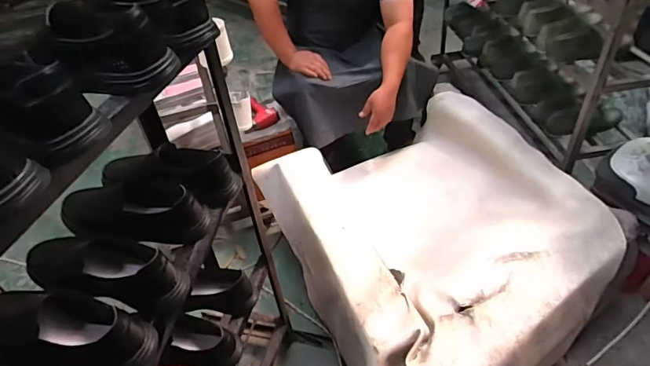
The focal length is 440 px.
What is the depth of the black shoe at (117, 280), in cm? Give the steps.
Edge pixels: (28, 251), (189, 291)
Actual span parallel to the image plane ≈ 26.1 cm
Span in pixels = √((189 − 28)² + (291 − 251)²) = 166 px
Depth = focal length × actual span / span in pixels = 440 × 26.1 / 166 = 69.2 cm
